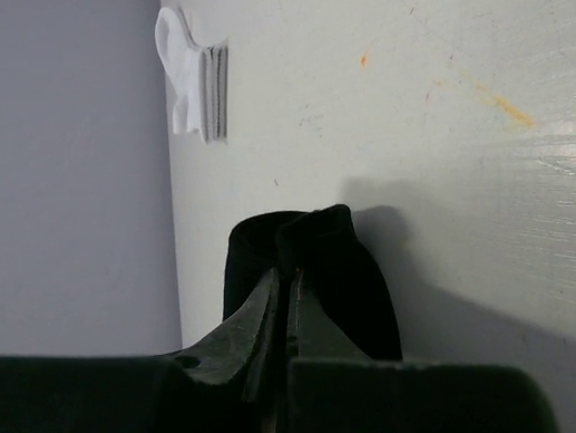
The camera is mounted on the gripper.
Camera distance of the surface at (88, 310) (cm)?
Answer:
72.2 centimeters
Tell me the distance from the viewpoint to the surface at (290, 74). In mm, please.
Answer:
225 millimeters
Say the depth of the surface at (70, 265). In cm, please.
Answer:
70.9 centimeters
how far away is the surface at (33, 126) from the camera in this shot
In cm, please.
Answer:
68.1 centimeters
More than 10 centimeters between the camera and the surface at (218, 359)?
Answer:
No
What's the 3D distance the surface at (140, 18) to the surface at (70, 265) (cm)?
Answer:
41.5 centimeters
